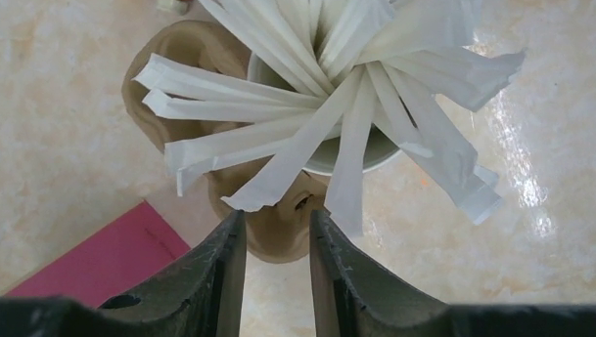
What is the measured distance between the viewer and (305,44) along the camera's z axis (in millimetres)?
238

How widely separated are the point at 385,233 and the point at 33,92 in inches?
16.10

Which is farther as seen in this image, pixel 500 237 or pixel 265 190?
pixel 500 237

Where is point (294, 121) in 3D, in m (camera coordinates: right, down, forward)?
(-0.002, -0.028, 0.250)

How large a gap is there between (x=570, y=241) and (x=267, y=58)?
1.043ft

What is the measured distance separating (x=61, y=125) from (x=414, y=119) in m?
0.416

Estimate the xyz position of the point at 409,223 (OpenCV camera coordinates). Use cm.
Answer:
(10.5, 5.1, 40.2)

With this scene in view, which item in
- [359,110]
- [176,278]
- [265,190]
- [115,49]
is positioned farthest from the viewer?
[115,49]

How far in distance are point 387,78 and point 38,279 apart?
28.7 cm

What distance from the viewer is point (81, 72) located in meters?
0.440

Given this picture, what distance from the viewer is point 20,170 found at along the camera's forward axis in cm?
49.1

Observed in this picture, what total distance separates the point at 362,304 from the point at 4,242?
59.9 centimetres

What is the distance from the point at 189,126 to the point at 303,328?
0.248 meters

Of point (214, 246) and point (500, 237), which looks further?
point (500, 237)

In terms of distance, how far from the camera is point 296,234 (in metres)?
0.359

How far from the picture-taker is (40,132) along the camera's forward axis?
47.1cm

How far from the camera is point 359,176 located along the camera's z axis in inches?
8.05

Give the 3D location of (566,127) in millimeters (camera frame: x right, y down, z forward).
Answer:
(222, -34, 352)

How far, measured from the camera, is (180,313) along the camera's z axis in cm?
6.4

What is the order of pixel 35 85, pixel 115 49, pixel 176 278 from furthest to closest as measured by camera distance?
pixel 35 85, pixel 115 49, pixel 176 278

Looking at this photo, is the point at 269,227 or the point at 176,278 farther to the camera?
the point at 269,227

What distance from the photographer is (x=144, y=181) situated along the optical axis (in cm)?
45.6

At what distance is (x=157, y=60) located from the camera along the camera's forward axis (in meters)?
0.181
